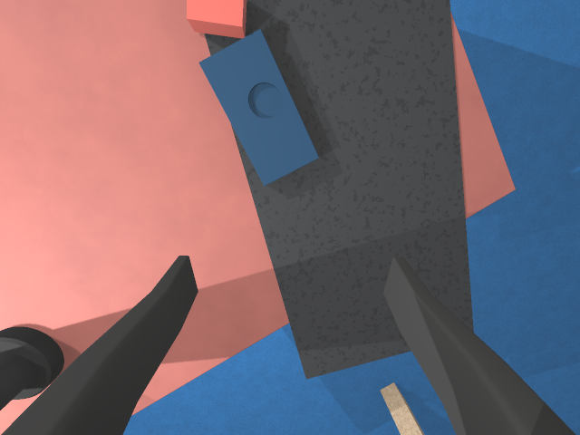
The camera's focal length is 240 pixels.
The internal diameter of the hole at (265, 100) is 3.3 cm.
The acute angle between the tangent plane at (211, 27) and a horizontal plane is 90°.
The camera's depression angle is 76°.
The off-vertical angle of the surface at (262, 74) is 90°.
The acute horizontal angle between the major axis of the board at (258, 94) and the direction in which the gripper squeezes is 63°.
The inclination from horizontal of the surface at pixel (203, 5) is 0°.
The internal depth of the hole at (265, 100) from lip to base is 0.4 cm.
